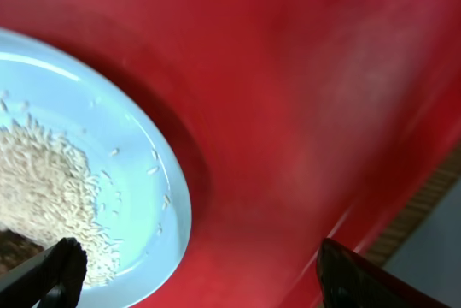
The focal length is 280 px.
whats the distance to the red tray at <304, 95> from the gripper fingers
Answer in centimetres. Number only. 9.5
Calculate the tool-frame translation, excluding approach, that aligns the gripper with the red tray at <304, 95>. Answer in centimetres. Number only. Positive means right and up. (5.3, 3.7)
